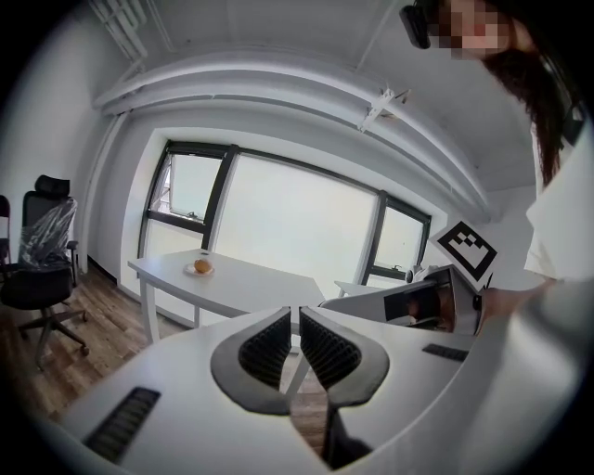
Which has the lower depth value, point 350,168 or point 277,292?
1: point 350,168 2: point 277,292

2: point 277,292

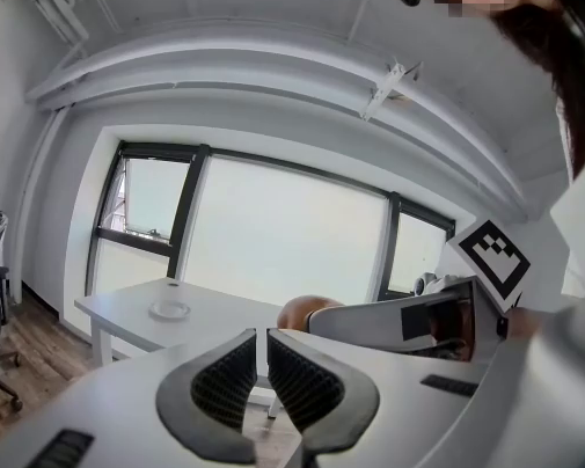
Which has the lower depth value, point 368,273 or point 314,143?
1: point 314,143 2: point 368,273

1: point 314,143

